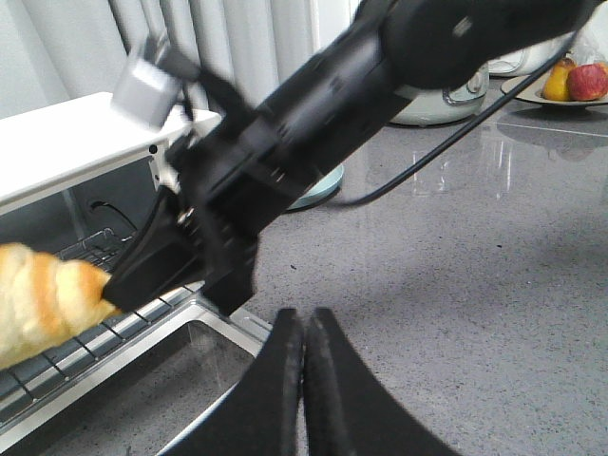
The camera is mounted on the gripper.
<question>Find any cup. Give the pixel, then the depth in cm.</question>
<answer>Not in frame</answer>
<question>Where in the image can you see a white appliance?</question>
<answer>(436,109)</answer>
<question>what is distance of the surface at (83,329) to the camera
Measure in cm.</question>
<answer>25.8 cm</answer>
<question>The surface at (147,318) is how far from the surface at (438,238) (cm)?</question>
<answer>33.2 cm</answer>
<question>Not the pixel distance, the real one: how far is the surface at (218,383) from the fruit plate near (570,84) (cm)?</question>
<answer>75.5 cm</answer>
